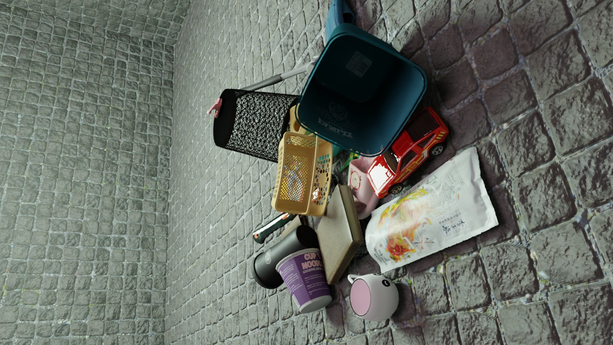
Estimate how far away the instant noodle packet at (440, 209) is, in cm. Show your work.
Opposite edges: (364, 238), (485, 186)
Actual size across the view ≈ 23.4 cm
Size in pixels = √((485 − 364)² + (238 − 186)²) = 132 px
Focal length ≈ 440 px
Distance = focal length × actual size ÷ size in pixels = 440 × 23.4 ÷ 132 = 78.0 cm
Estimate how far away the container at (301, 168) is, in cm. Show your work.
Opposite edges: (309, 134), (298, 214)
Actual size across the view ≈ 18.8 cm
Size in pixels = √((309 − 298)² + (214 − 134)²) = 81 px
Distance = focal length × actual size ÷ size in pixels = 440 × 18.8 ÷ 81 = 102.1 cm
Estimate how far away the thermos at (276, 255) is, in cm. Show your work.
Opposite edges: (256, 282), (312, 228)
Actual size across the view ≈ 20.6 cm
Size in pixels = √((312 − 256)² + (282 − 228)²) = 78 px
Distance = focal length × actual size ÷ size in pixels = 440 × 20.6 ÷ 78 = 116.2 cm
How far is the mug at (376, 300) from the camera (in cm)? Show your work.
Opposite edges: (349, 297), (399, 297)
Actual size across the view ≈ 9.8 cm
Size in pixels = 399 − 349 = 50 px
Distance = focal length × actual size ÷ size in pixels = 440 × 9.8 ÷ 50 = 86.2 cm
